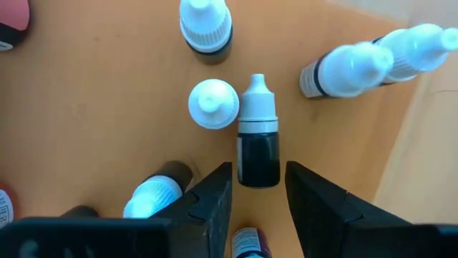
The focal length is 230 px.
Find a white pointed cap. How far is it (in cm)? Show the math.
Position in the image: (213, 97)
Opposite edges: (188, 104), (238, 104)
Size in pixels = 238 - 188 = 50 px
True size ~ 1.7 cm
Distance = focal length * true size / size in pixels = 230 * 1.7 / 50 = 7.8 cm
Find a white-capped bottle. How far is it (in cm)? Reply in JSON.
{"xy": [351, 70], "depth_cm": 7.3}
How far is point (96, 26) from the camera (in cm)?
11.0
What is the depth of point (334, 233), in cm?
6.2
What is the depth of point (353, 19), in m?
0.112
